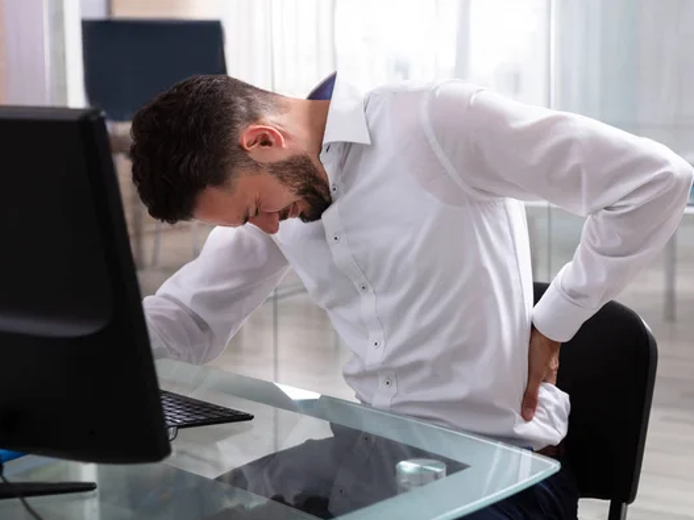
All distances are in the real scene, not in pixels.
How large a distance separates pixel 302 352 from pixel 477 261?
8.77ft

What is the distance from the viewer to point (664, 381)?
3770mm

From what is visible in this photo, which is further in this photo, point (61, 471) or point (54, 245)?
point (61, 471)

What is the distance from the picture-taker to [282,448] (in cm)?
152

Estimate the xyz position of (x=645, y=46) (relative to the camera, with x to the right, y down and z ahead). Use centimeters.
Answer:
(90, -65, 361)

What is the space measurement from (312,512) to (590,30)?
2.70 meters

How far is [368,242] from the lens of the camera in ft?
6.26

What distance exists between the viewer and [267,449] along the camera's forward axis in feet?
5.01

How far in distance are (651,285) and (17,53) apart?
262cm

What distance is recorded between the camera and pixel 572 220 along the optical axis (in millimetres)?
3820

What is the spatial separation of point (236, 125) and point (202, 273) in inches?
17.3

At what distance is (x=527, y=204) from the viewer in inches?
153

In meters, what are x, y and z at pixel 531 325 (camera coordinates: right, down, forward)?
(0.29, 0.10, 1.88)

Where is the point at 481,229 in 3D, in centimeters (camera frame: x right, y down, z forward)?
(21, -5, 183)

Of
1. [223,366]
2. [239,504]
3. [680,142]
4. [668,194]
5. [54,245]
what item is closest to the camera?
[54,245]

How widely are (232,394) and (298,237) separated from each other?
13.2 inches

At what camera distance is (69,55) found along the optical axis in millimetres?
4652

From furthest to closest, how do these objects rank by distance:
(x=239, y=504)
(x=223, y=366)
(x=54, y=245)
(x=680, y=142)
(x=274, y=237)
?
(x=223, y=366) > (x=680, y=142) > (x=274, y=237) > (x=239, y=504) > (x=54, y=245)

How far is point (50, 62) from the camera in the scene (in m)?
4.68

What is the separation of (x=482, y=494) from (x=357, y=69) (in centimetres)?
295

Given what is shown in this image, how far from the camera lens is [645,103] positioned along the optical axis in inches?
143

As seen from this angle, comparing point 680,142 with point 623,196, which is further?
point 680,142

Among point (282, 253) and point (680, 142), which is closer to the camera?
point (282, 253)
